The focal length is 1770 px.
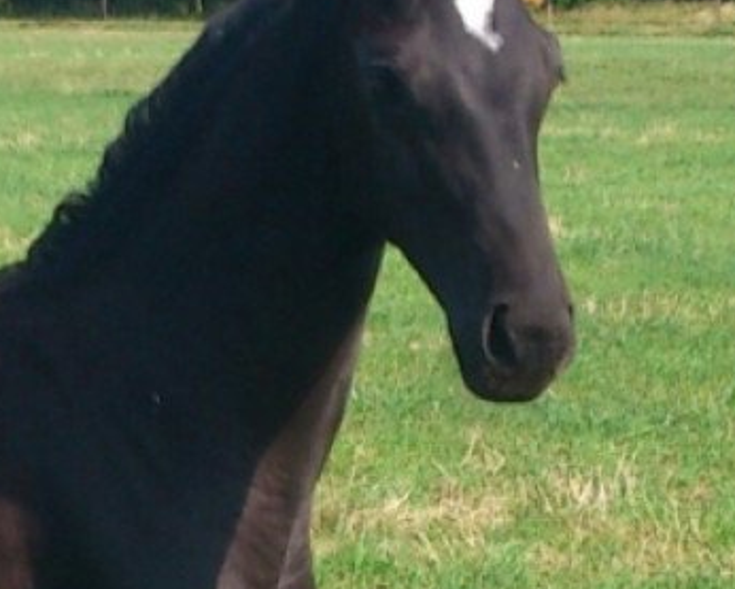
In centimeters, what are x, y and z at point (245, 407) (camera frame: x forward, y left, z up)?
(335, 23, -21)

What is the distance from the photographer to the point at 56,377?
132 inches

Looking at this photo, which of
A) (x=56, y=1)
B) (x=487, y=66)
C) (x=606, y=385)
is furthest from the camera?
(x=56, y=1)

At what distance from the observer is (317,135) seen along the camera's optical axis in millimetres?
3208

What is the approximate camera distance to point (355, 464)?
23.8 feet

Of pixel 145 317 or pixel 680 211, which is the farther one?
pixel 680 211

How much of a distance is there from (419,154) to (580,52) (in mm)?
40051

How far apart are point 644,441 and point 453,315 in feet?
16.1

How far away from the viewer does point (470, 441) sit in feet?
25.1

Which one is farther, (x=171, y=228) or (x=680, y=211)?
(x=680, y=211)

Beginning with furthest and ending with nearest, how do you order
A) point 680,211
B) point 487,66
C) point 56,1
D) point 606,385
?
point 56,1
point 680,211
point 606,385
point 487,66

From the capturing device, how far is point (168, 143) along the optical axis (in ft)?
11.2

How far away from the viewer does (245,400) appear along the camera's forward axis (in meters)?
3.35

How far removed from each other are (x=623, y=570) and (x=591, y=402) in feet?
7.84

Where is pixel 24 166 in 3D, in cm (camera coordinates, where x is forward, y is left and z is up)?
(1752, 336, 125)

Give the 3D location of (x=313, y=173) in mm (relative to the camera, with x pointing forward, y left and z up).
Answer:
(3232, 98, 220)

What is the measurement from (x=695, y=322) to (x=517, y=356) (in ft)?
24.9

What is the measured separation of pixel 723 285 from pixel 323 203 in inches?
335

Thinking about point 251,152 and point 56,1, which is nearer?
point 251,152

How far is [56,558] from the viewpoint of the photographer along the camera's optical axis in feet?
10.4

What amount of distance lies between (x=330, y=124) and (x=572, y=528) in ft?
11.8

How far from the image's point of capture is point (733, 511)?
663cm

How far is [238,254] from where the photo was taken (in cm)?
333
